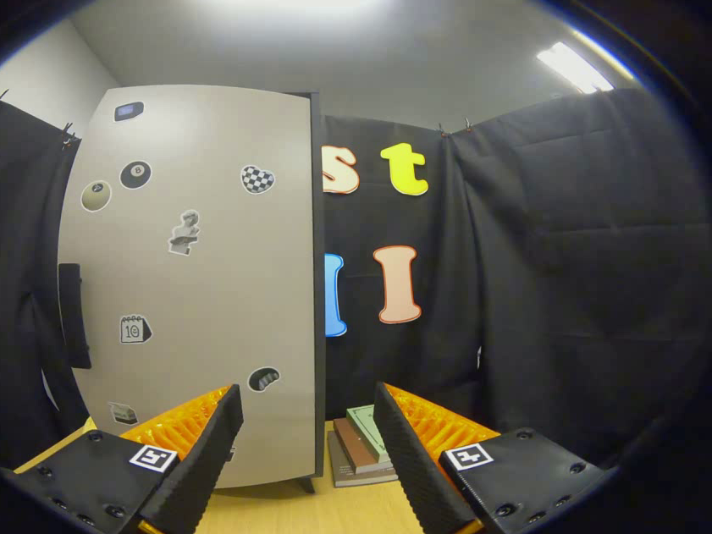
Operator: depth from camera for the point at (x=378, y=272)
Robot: 91.8 cm from the camera.
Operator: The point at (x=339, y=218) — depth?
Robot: Its depth is about 90.1 cm.
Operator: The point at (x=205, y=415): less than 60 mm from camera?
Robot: no
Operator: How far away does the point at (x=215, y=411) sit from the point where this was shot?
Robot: Close to 9.5 cm.
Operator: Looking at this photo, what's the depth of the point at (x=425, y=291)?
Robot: 95.5 cm, roughly.
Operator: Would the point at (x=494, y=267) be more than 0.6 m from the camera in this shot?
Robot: yes
